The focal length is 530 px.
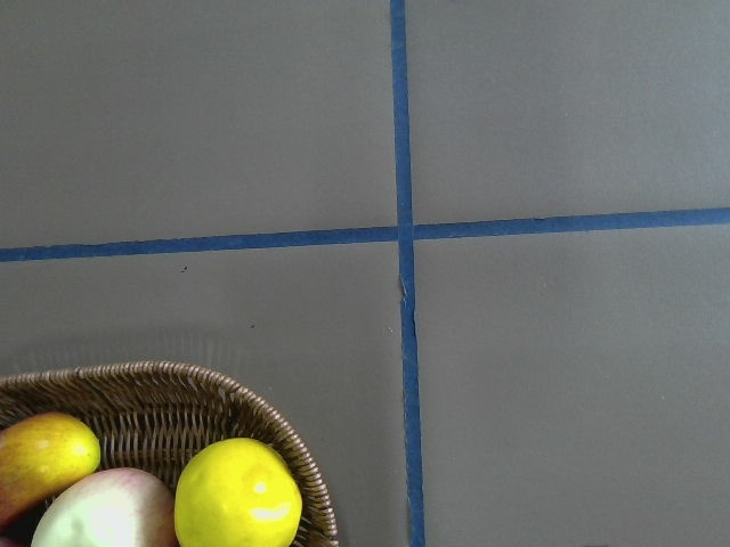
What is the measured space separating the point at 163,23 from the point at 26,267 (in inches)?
8.27

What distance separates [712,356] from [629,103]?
17.1 centimetres

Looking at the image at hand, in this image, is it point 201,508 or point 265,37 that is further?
point 265,37

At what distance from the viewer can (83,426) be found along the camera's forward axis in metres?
0.349

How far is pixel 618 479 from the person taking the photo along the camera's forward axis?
13.28 inches

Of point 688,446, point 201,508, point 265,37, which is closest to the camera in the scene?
point 201,508

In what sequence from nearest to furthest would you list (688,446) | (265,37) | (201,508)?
(201,508), (688,446), (265,37)

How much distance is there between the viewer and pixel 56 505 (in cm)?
30.9

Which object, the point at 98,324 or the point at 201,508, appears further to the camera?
the point at 98,324

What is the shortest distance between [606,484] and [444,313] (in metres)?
0.150

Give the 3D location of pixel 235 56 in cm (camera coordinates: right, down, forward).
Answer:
(-9.5, -15.7, 38.3)

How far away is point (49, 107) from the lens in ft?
1.315

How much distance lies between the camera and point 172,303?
0.380 m

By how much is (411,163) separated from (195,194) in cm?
15.7

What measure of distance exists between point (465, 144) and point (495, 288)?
0.100m

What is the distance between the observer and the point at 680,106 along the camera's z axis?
1.121 ft

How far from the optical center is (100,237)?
0.390 metres

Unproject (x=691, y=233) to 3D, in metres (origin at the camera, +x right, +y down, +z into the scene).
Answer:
(0.209, -0.025, 0.337)

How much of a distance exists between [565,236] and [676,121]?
0.103 metres

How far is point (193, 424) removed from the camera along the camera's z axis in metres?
0.364

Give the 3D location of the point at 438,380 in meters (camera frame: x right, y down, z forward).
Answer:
(0.048, 0.073, 0.354)

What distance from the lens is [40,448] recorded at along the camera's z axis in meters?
0.327

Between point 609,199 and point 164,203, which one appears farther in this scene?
point 164,203
